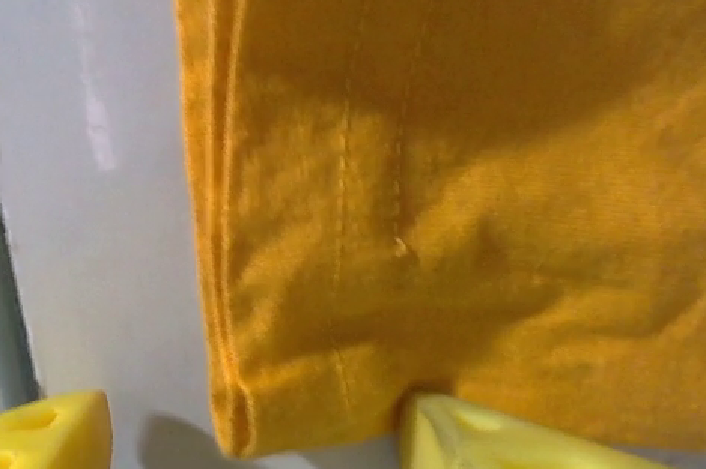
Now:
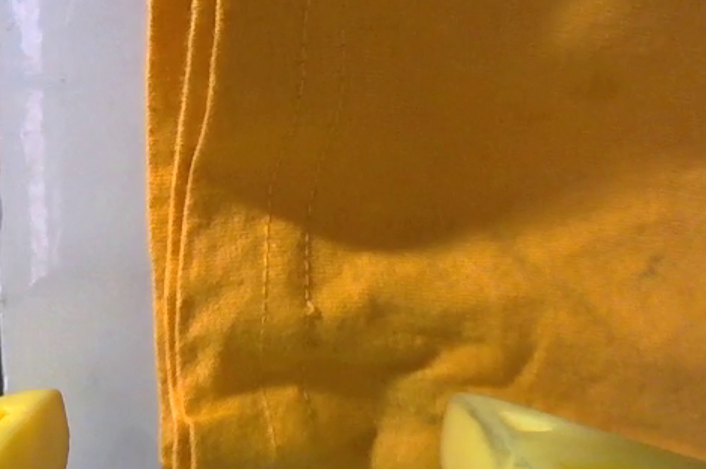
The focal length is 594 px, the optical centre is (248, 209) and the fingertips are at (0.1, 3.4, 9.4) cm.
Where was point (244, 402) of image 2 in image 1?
[312, 360]
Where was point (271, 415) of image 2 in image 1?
[345, 371]
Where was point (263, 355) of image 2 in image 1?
[337, 303]
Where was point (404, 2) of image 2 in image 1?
out of view
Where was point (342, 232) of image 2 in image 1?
[449, 140]
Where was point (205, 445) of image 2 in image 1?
[266, 414]
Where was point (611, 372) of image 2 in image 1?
out of view
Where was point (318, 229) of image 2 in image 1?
[415, 136]
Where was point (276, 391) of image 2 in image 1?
[350, 347]
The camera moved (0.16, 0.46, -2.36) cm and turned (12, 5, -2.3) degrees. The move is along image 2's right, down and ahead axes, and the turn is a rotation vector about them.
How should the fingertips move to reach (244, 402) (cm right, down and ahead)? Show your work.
Same point in image 1: (312, 360)
Lens distortion: small
Without the rotation = (312, 360) rotated by (-12, -5, 2.3) degrees = (254, 503)
Disparity in y = 503 - 402 = 101 px
Pixels from centre = 503 - 209 = 294 px
Depth = (focal length · move down - pixels from centre · move ahead) / disparity = (594 · 0.46 - 294 · (-2.36)) / 101 = (273.24 - (-693.84)) / 101 = 967.08 / 101 = 9.6 cm
Right of the camera = (x - centre x) · depth / focal length = (244 - 248) · 9.6 / 594 = -0.1 cm
Down from the camera = (y - centre y) · depth / focal length = (402 - 209) · 9.6 / 594 = 3.1 cm
Offset = (right, down, depth) - fingertips = (-0.1, 3.1, 9.6) - (0.1, 3.4, 9.4) = (-0.2, -0.3, 0.2) cm
Would closing now pinch that exact spot? yes
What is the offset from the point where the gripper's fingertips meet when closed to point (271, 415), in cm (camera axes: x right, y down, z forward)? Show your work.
Same point in image 1: (345, 371)
Lens distortion: small
Without the rotation = (345, 371) rotated by (-12, -5, 2.3) degrees = (289, 516)
Disparity in y = 516 - 415 = 101 px
Pixels from centre = 516 - 209 = 307 px
Depth = (focal length · move down - pixels from centre · move ahead) / disparity = (594 · 0.46 - 307 · (-2.36)) / 101 = (273.24 - (-724.52)) / 101 = 997.76 / 101 = 9.9 cm
Right of the camera = (x - centre x) · depth / focal length = (271 - 248) · 9.9 / 594 = 0.4 cm
Down from the camera = (y - centre y) · depth / focal length = (415 - 209) · 9.9 / 594 = 3.4 cm
Offset = (right, down, depth) - fingertips = (0.4, 3.4, 9.9) - (0.1, 3.4, 9.4) = (0.3, 0.0, 0.5) cm
Would closing now pinch that exact spot? yes
